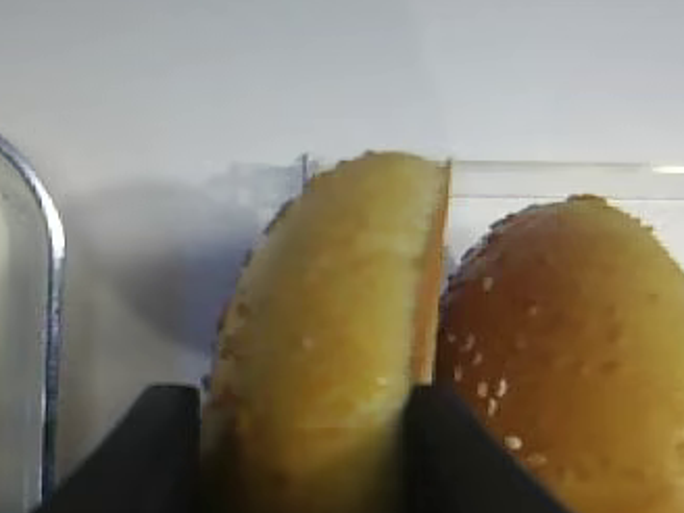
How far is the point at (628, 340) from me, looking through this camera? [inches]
5.2 in.
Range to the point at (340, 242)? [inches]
4.7 in.
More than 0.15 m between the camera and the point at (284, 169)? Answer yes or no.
Yes.
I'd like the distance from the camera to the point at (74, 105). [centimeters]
23.0 cm.
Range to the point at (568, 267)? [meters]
0.143 m.
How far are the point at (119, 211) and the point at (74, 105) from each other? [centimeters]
2.6 cm.
